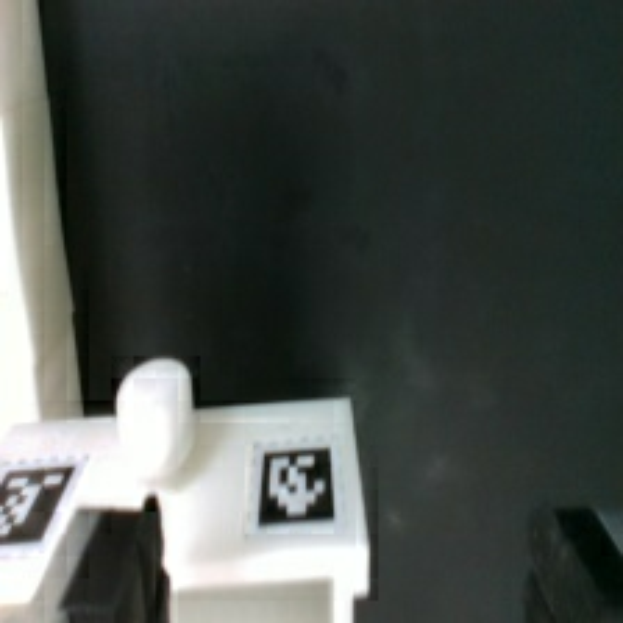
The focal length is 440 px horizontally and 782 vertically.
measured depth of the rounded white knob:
118 mm.
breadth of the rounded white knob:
20 mm.
